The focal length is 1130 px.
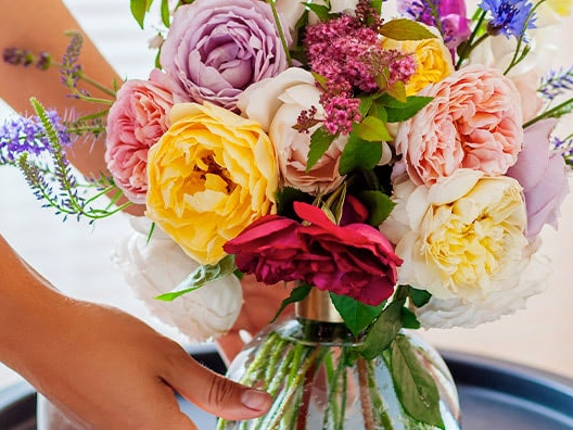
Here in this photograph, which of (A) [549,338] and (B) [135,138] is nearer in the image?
(B) [135,138]

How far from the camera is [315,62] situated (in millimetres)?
671

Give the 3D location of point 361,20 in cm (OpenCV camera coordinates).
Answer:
(5, -12, 69)

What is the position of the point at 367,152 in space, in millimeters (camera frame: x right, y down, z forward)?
(49, -38, 687)

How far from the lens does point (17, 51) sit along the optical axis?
93 centimetres

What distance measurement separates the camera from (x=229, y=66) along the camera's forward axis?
699 mm

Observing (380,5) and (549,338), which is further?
(549,338)

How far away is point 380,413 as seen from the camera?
2.58ft

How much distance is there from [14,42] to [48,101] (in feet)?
0.23

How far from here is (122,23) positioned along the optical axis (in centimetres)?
189

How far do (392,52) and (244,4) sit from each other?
0.10 metres

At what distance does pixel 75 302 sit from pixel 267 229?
0.60 feet

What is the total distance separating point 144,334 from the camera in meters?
0.76

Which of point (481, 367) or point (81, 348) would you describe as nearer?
point (81, 348)

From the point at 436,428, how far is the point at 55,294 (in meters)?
0.28

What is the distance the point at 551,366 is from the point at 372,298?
4.37ft

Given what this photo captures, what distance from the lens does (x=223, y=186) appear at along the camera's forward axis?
688 millimetres

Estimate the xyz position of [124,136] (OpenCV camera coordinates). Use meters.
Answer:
(-0.10, -0.05, 0.71)

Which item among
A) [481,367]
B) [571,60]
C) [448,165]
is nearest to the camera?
[448,165]

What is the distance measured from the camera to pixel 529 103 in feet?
2.42

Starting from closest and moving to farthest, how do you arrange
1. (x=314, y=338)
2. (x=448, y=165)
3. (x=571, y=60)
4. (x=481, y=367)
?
(x=448, y=165) → (x=314, y=338) → (x=481, y=367) → (x=571, y=60)

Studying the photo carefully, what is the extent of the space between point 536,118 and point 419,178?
4.2 inches

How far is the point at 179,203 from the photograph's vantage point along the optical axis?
69cm
